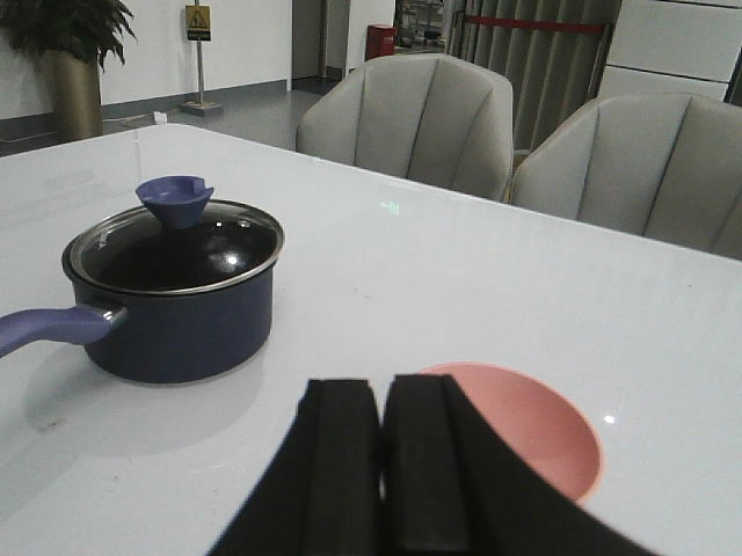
Report the longest visible dimension of the lid at (183,242).
a: 16.4 centimeters
b: 7.8 centimeters
=> a
what is distance of the pot at (171,277) to the camera
a: 66.6 centimeters
b: 43.9 centimeters
=> b
